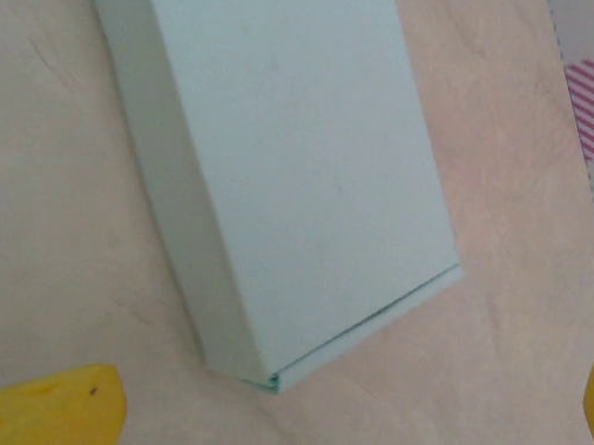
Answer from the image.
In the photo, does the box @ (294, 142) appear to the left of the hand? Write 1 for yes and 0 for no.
1
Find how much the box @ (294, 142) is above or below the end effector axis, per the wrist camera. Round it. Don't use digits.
Up three centimetres.
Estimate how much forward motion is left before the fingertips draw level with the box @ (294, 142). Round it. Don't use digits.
Seven centimetres.
